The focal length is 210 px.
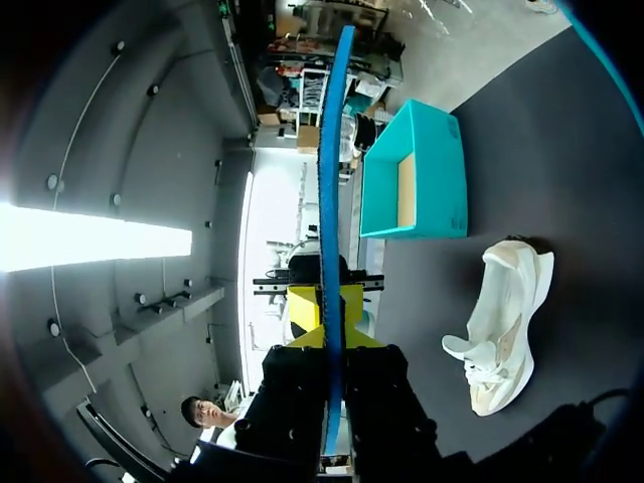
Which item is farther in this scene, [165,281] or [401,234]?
[165,281]

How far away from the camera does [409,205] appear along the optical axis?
0.655 m

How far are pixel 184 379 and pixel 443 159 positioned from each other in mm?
4954

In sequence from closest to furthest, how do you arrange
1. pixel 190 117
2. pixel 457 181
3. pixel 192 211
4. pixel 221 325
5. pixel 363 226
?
1. pixel 457 181
2. pixel 363 226
3. pixel 190 117
4. pixel 192 211
5. pixel 221 325

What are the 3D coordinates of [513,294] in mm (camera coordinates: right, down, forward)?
(268, 70, 230)

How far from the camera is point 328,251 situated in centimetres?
8.3

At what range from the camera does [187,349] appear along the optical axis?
320.2cm

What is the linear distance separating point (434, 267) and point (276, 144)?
507.9cm

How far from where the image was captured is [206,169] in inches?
146.82

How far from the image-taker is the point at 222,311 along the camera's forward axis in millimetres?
4488

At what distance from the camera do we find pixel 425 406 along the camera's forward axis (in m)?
0.418

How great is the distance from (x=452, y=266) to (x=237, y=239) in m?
4.833

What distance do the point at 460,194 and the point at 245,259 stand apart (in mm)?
4842

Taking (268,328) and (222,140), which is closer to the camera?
(268,328)

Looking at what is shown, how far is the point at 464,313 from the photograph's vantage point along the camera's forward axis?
0.372 metres

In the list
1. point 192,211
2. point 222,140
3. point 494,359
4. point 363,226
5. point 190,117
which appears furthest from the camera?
point 222,140

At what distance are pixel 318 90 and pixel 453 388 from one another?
3804 mm

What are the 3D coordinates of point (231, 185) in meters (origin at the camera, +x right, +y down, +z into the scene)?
(-2.484, -1.487, 4.464)

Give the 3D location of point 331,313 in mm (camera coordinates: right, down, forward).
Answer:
(-2, 27, 84)

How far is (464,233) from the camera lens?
0.385 metres

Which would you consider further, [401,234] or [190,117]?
[190,117]

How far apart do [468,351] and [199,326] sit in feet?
17.083

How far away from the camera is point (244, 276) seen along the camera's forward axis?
15.008ft
